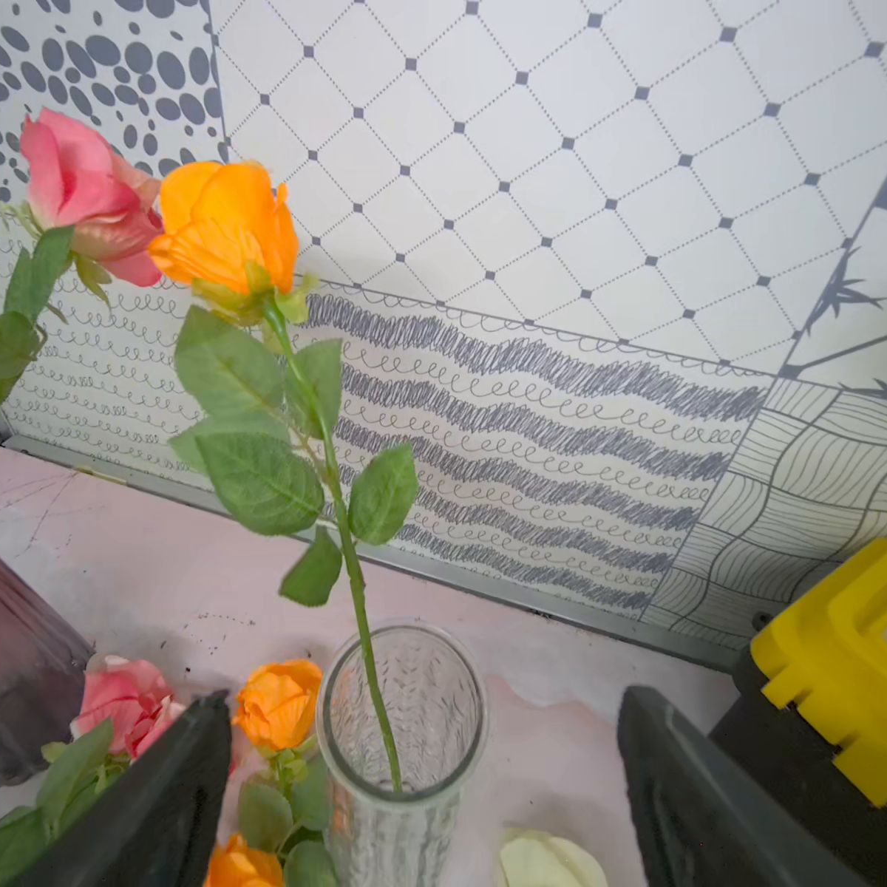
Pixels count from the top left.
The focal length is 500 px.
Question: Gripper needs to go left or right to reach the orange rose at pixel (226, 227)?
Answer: left

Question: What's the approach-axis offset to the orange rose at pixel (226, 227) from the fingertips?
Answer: approximately 6.0 in

